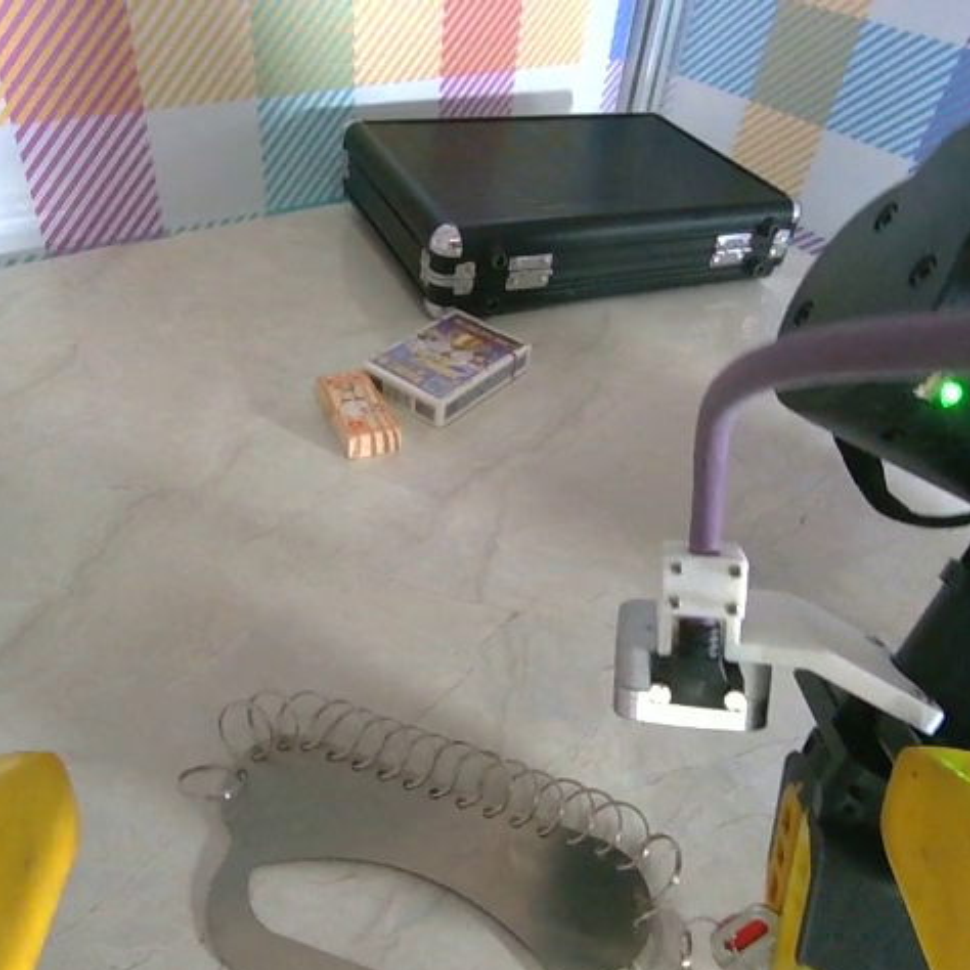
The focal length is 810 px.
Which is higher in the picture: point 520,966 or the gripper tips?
the gripper tips
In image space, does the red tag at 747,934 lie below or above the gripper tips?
below
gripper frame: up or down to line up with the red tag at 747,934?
down
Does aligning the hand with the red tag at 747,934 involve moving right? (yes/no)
yes
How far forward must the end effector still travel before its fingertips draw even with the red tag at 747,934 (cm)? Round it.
~9 centimetres
